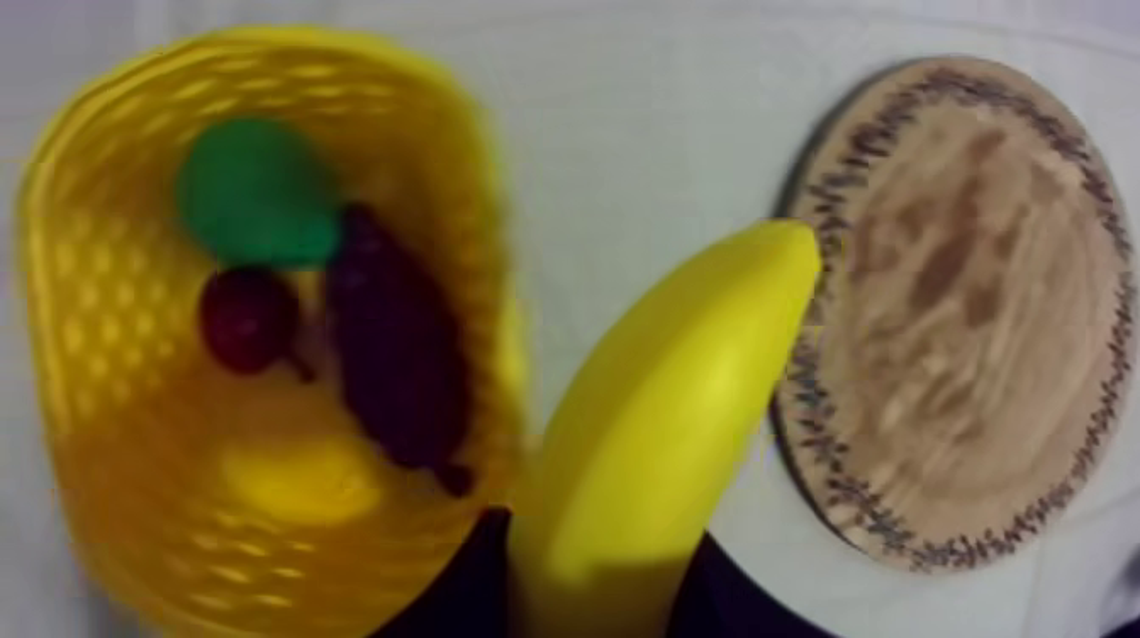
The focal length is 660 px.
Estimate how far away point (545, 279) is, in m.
0.322
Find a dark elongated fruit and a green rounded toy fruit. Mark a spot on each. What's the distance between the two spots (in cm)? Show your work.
Dark elongated fruit: at (394, 346), depth: about 25.6 cm
Green rounded toy fruit: at (257, 189), depth: about 24.1 cm
Offset across the image: about 8.5 cm
Depth offset = 25.6 - 24.1 = 1.5 cm
Distance = sqrt(offset across the image^2 + depth offset^2) = sqrt(8.5^2 + 1.5^2) = 8.6 cm
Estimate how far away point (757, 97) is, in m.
0.320
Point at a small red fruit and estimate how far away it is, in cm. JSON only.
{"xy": [245, 316], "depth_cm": 26.5}
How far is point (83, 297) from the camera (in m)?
0.207
